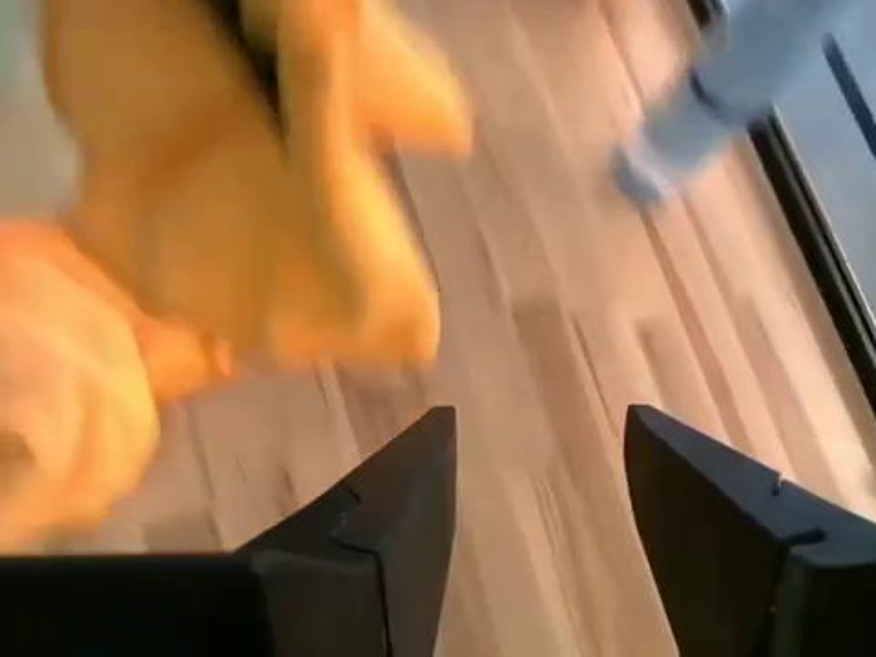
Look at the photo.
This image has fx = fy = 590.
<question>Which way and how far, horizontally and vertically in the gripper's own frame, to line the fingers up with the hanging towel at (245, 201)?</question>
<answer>7.0 centimeters left; 3.5 centimeters up</answer>
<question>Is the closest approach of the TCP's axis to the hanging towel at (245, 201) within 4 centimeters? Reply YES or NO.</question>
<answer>NO</answer>
